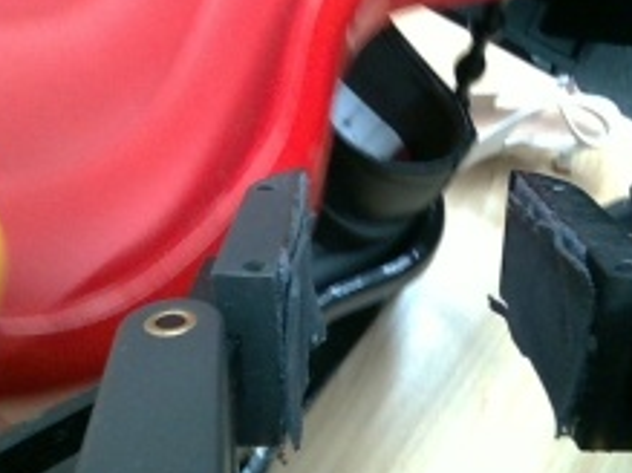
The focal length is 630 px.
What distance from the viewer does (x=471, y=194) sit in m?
0.53

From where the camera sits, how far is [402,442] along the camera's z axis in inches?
16.16

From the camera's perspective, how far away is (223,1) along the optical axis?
0.528 ft

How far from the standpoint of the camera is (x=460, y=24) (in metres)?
0.65

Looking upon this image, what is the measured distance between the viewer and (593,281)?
2.97 inches

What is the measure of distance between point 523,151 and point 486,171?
48 millimetres

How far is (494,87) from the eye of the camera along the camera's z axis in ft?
1.88

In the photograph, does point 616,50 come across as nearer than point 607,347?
No

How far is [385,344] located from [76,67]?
340 millimetres

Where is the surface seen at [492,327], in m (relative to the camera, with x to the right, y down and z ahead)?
(0.131, 0.067, 0.460)

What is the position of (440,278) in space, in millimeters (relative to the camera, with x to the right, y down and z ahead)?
(96, 32, 479)

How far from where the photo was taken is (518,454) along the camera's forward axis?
1.348 feet

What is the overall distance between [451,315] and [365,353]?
73mm

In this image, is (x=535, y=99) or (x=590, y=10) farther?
(x=590, y=10)

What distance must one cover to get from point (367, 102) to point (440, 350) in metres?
0.19

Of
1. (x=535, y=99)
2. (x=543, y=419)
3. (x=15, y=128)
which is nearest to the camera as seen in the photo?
(x=15, y=128)

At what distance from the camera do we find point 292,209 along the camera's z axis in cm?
9.2

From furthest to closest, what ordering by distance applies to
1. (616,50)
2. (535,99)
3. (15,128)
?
(616,50) → (535,99) → (15,128)

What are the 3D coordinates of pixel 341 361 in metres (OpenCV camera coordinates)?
(0.018, 0.085, 0.429)

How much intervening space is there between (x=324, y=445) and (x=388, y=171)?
0.20 metres

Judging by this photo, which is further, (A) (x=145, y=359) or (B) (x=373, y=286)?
(B) (x=373, y=286)

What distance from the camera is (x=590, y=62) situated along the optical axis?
1.56 metres

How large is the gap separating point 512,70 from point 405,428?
0.36m
